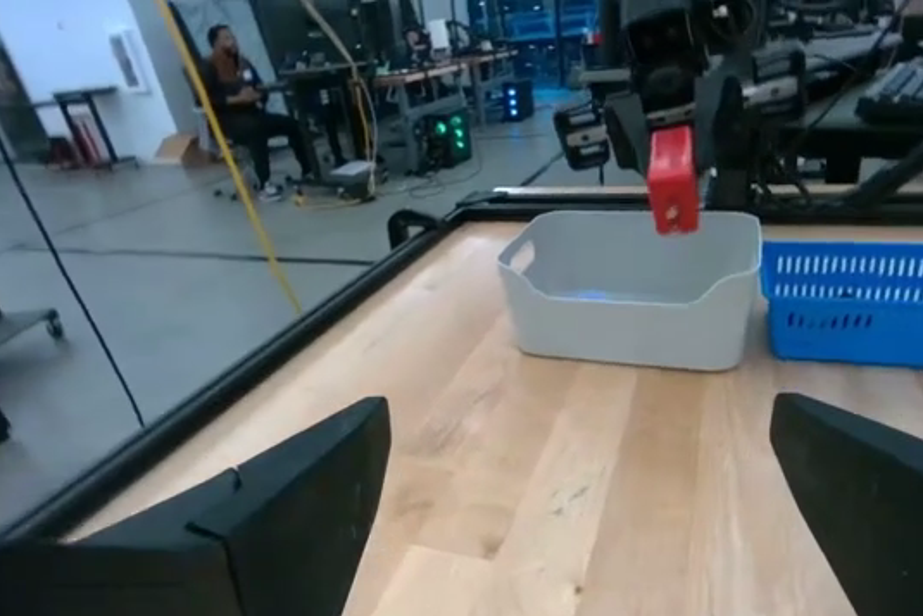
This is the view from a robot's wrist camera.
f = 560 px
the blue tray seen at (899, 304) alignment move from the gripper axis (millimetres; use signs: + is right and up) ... [231, -60]
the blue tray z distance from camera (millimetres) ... 360
